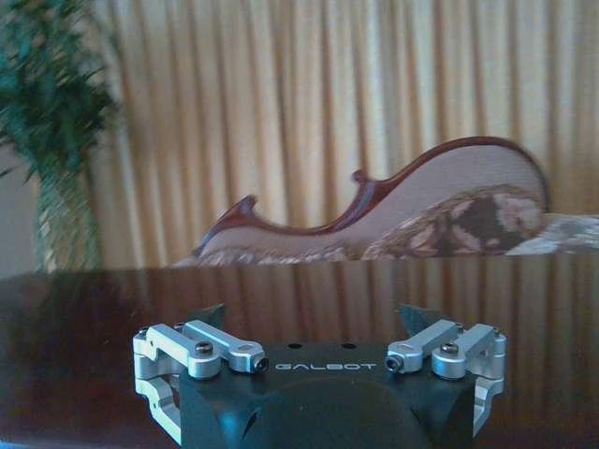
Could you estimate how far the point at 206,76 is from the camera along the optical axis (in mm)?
2339

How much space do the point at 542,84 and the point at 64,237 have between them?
2.701m

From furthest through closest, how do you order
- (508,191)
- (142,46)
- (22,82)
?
(142,46) → (22,82) → (508,191)

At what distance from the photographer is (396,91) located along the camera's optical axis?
7.014ft

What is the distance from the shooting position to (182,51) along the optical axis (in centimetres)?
234.5

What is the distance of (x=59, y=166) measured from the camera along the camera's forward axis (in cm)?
187.7

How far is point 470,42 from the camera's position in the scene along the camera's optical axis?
2.046 meters

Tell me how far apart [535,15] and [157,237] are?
2614mm

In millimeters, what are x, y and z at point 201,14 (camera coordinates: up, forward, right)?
(1340, 2290, -588)

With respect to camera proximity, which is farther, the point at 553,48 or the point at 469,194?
the point at 553,48

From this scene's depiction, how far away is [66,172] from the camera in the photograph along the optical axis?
6.269 feet

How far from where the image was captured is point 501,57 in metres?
2.020

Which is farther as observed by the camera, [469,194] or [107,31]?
[107,31]

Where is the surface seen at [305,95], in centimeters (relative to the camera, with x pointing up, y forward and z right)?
(80.5, 224.7, 6.5)

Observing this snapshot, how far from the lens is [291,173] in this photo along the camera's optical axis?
2317 mm

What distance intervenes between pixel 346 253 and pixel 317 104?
1.078 metres

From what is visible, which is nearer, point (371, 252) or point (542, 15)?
point (371, 252)

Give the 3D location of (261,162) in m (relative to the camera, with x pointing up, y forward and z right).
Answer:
(0.414, 2.354, -0.215)

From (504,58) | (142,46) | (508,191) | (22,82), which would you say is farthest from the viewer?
(142,46)

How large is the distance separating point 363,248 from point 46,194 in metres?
1.628

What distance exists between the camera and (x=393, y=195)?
1.695m

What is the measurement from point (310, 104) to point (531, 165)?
124.8 cm

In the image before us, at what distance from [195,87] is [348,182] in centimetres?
116.9
